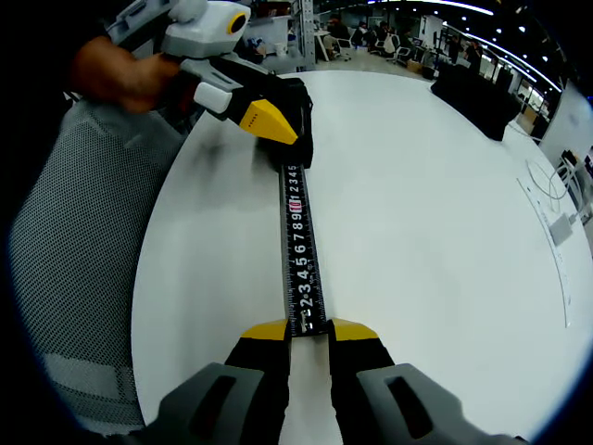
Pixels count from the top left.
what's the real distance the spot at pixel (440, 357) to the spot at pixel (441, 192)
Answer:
~16.1 cm
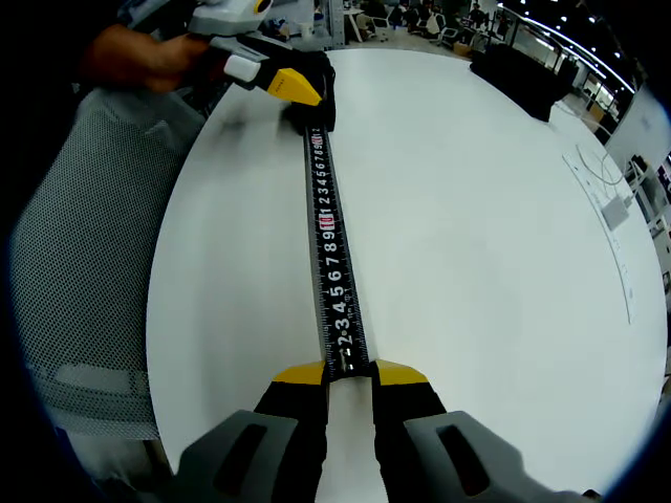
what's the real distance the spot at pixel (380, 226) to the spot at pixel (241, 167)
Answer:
~15.2 cm
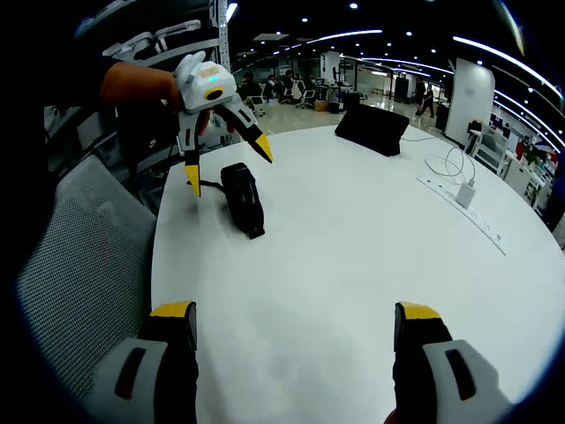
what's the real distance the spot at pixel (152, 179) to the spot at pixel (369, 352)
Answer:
~164.6 cm
